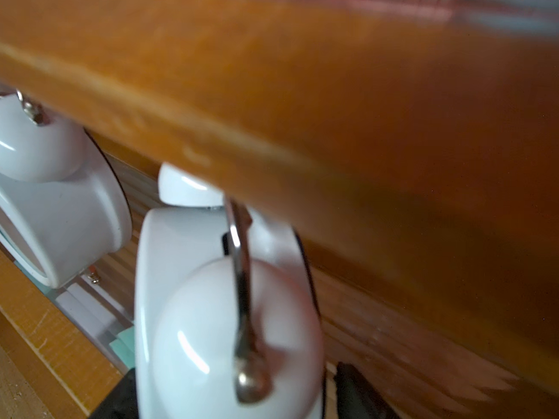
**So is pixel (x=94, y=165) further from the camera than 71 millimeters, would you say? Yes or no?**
Yes

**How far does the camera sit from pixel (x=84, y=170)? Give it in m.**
Seen from the camera, pixel (x=84, y=170) lies at a depth of 0.119 meters.

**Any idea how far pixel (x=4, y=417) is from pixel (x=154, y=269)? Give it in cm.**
Pixel (x=4, y=417) and pixel (x=154, y=269) are 31.9 centimeters apart.

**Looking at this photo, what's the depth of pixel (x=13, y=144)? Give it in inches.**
The distance between the lens and pixel (x=13, y=144) is 3.8 inches.

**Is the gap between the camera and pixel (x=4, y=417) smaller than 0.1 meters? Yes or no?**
No

